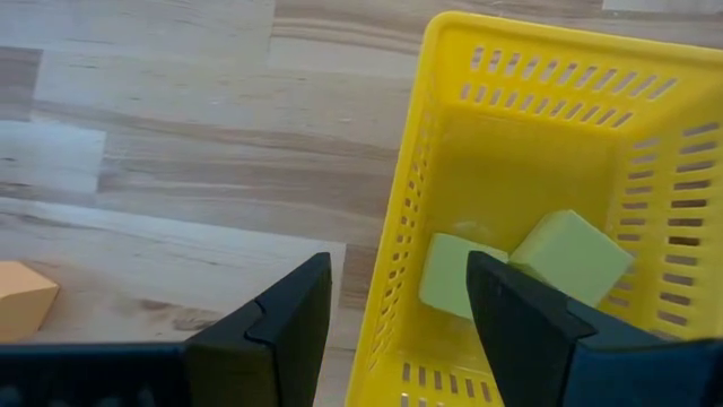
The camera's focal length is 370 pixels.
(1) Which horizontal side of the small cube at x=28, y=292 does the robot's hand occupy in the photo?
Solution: right
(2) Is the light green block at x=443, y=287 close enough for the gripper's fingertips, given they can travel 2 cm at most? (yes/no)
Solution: no
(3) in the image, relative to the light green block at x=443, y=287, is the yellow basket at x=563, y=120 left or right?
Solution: right
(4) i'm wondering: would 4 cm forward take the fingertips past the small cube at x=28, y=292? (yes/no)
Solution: no
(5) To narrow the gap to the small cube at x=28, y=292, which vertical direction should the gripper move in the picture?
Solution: down
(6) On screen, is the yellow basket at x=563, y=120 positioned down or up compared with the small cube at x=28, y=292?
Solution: up
